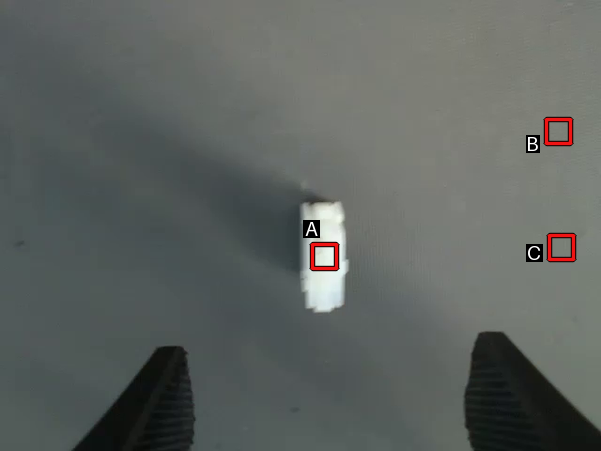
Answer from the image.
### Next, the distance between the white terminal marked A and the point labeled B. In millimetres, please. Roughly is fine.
About 78 mm

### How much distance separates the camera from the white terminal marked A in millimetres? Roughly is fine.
About 160 mm

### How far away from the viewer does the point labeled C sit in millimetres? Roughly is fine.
About 181 mm

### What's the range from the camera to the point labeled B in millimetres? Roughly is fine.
About 168 mm

